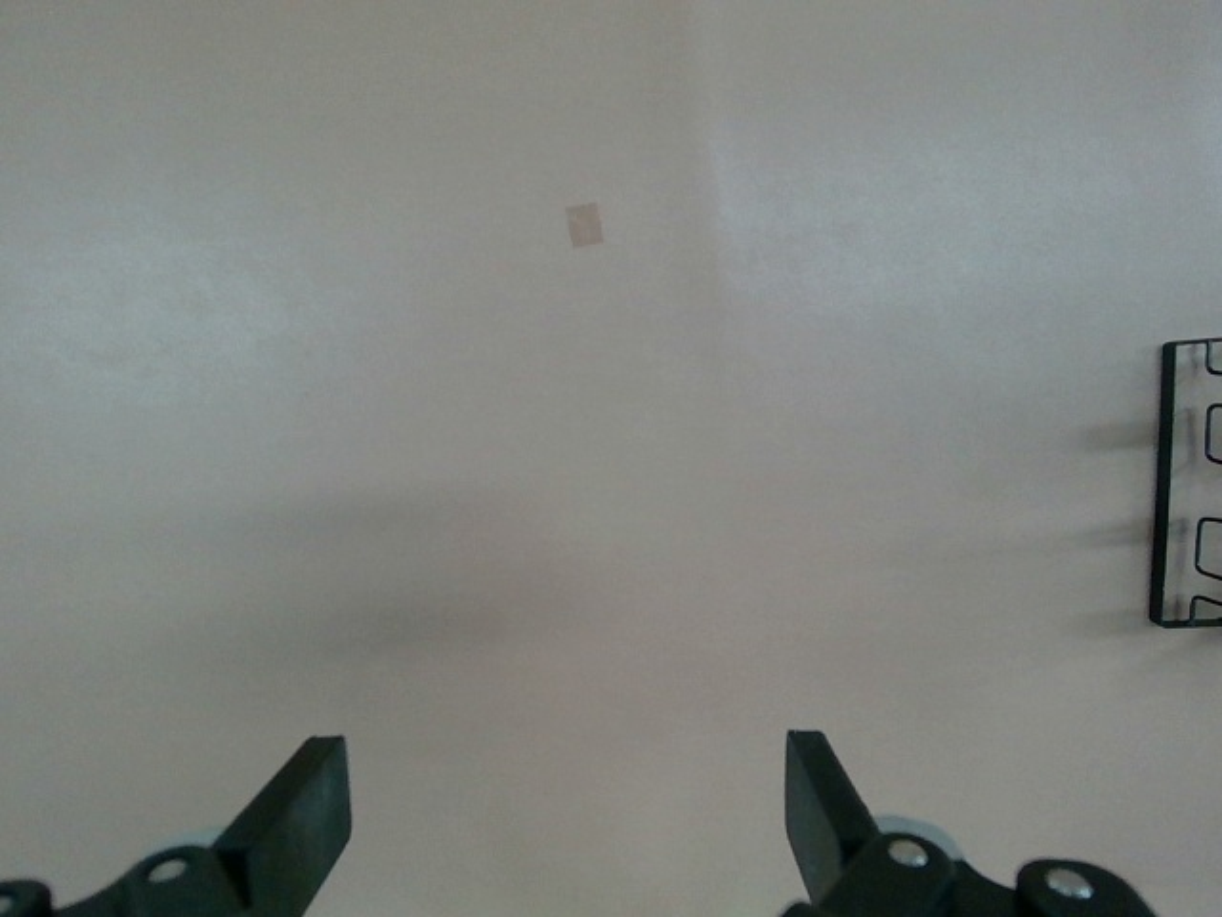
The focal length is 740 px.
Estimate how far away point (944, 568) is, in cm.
58.9
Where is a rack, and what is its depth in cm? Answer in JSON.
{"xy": [1188, 488], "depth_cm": 57.3}
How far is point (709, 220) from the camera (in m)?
0.554
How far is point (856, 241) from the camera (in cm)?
55.5
